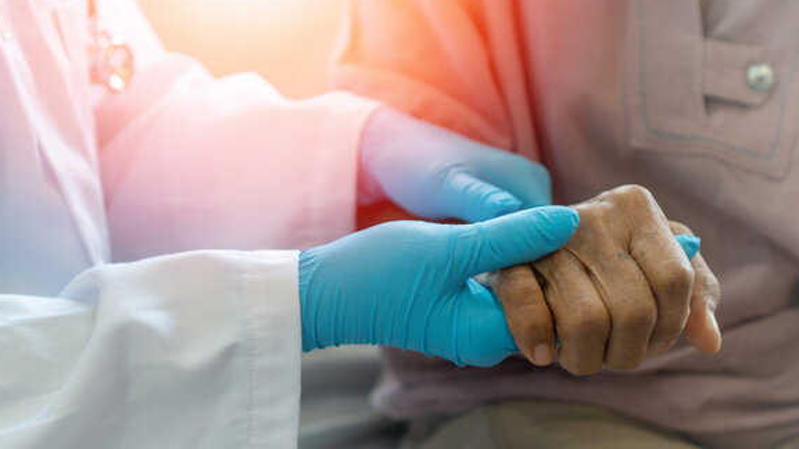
The range from the camera to the blue latex glove at (422, 284) is 50.1 centimetres.
